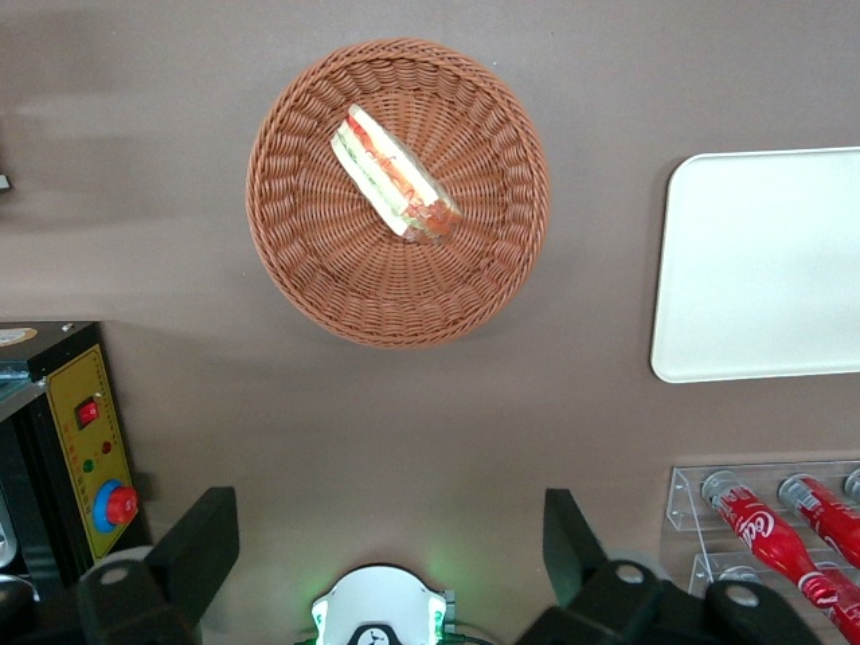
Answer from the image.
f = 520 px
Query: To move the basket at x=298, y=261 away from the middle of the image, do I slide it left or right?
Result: left
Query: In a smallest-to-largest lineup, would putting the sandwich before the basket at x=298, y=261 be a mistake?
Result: no
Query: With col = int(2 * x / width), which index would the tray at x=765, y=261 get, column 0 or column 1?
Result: column 1
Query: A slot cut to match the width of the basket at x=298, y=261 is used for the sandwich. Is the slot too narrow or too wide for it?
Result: too wide
